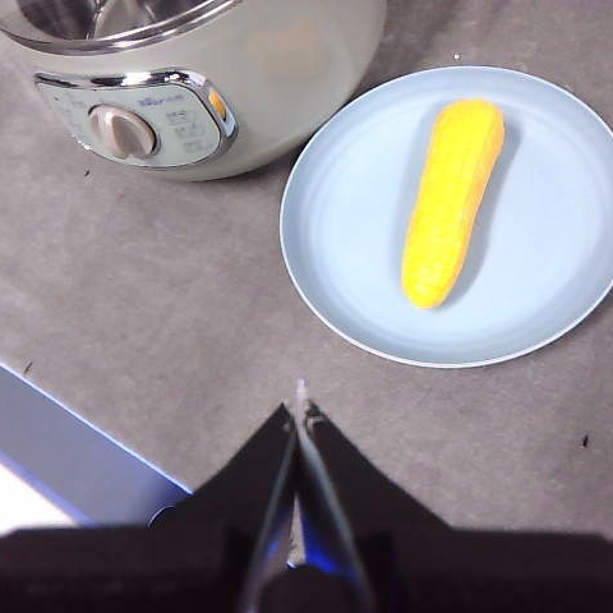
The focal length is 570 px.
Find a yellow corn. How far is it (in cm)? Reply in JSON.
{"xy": [469, 128], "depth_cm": 33.4}
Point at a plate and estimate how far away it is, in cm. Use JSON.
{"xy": [553, 230], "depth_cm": 33.4}
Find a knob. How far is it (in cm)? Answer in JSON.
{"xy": [119, 128], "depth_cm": 33.6}
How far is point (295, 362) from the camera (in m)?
0.347
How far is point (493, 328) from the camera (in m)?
0.319
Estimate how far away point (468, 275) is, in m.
0.336
